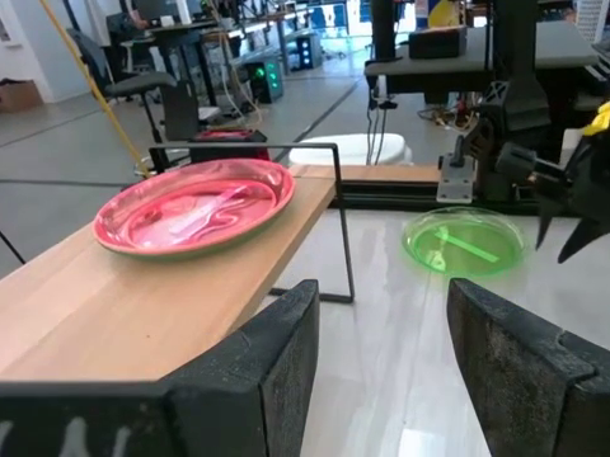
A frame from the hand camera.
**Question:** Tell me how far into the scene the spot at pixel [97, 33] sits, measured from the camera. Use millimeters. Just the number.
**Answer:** 4785

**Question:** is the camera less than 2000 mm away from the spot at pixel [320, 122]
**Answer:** No.

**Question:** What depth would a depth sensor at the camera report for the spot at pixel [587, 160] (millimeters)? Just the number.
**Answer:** 338

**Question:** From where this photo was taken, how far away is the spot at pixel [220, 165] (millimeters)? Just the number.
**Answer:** 389

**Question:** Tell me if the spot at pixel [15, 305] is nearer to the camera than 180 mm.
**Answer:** No.

